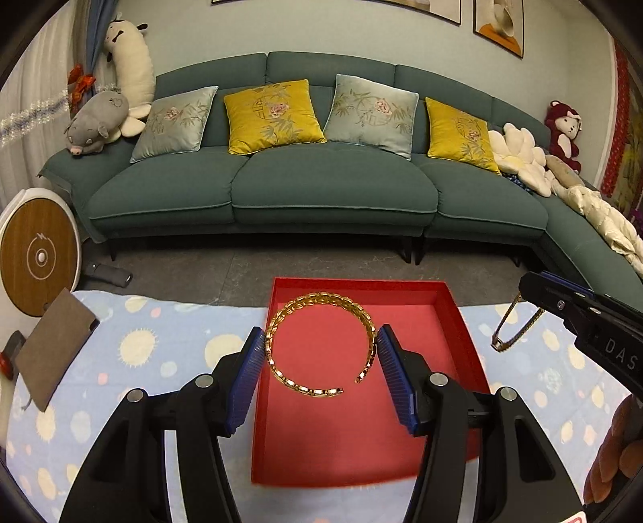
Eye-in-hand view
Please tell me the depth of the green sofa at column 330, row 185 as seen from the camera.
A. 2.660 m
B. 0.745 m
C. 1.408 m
B. 0.745 m
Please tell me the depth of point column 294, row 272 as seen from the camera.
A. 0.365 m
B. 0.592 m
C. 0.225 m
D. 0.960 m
D. 0.960 m
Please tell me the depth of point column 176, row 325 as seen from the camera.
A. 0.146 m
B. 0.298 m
B. 0.298 m
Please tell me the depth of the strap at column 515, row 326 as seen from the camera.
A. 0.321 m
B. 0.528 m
A. 0.321 m
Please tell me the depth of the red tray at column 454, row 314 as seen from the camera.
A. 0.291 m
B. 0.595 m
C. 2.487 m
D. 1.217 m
A. 0.291 m
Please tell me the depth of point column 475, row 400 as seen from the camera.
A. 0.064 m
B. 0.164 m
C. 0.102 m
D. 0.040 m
A. 0.064 m
